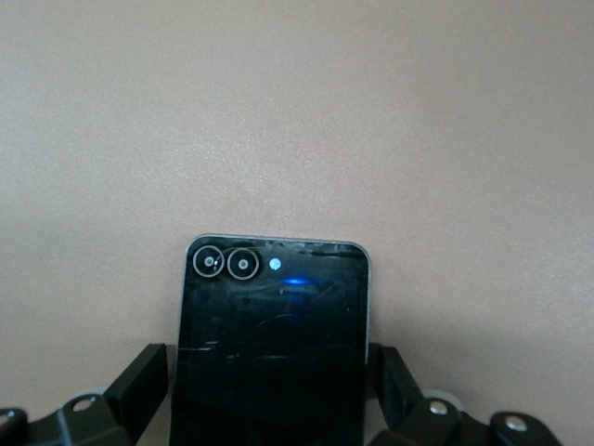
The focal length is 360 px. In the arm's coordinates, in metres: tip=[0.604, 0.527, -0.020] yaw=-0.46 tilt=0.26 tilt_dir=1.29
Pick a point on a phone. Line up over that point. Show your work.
Phone: at (271, 362)
Spot straight below the gripper: (275, 355)
Gap right in the picture ~ 0.001 m
Gap up in the picture ~ 0.003 m
Picture right, in the arm's axes = (cos(yaw), sin(yaw)) = (cos(-0.46), sin(-0.46)) = (0.896, -0.444)
Picture up, in the arm's axes = (-sin(yaw), cos(yaw)) = (0.444, 0.896)
Move = gap right * picture right + gap up * picture up = 0.001 * (0.896, -0.444) + 0.003 * (0.444, 0.896) = (0.002, 0.002) m
Goal = tip + move = (0.604, 0.527) + (0.002, 0.002) = (0.606, 0.529) m
Distance to move = sqrt(0.002**2 + 0.002**2) = 0.003 m
Lined up already (within 0.02 m)? 0.003 < 0.02, so yes
